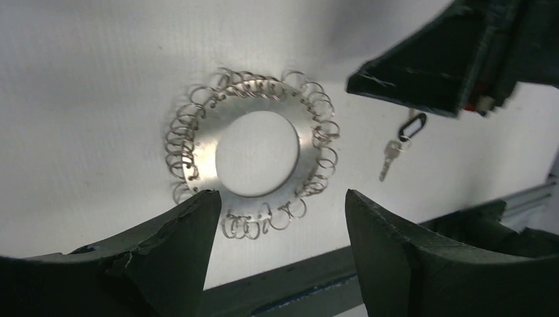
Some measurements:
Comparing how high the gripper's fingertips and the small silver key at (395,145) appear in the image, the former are lower.
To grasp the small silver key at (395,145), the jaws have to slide right.
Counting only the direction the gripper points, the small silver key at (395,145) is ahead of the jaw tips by 5 in.
